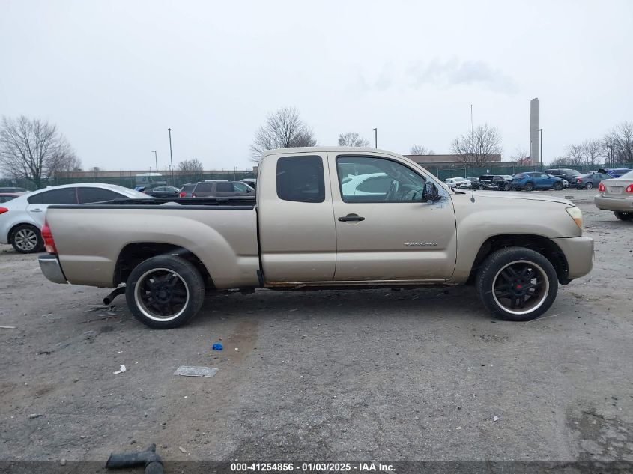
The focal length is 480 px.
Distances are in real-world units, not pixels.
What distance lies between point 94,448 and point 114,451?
0.48ft

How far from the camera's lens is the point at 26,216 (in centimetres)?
1078

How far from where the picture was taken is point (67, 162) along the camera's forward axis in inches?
1972

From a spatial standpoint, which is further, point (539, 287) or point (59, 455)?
point (539, 287)

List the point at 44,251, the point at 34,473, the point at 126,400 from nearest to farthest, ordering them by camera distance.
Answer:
the point at 34,473 → the point at 126,400 → the point at 44,251

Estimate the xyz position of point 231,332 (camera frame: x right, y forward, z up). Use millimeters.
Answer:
(-867, 4879, -982)

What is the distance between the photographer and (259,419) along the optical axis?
125 inches

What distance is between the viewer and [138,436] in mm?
3014

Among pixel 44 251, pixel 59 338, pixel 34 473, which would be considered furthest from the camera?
pixel 44 251

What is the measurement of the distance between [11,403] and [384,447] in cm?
273

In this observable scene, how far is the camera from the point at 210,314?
559 cm

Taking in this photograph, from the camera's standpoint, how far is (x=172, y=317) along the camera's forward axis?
499cm

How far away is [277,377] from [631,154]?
68.9 metres

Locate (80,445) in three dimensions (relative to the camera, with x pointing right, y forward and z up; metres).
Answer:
(-1.45, 2.93, -1.28)

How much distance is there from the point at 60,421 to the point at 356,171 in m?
3.45

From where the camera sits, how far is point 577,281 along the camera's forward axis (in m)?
6.78

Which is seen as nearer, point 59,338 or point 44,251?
point 59,338

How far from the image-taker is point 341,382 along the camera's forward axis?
367 cm

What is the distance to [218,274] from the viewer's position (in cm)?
494

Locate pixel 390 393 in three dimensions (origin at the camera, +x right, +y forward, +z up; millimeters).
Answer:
(540, 3469, -1140)

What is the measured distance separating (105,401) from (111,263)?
71.4 inches

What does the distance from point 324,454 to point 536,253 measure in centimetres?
326

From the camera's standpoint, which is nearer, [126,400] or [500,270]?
[126,400]
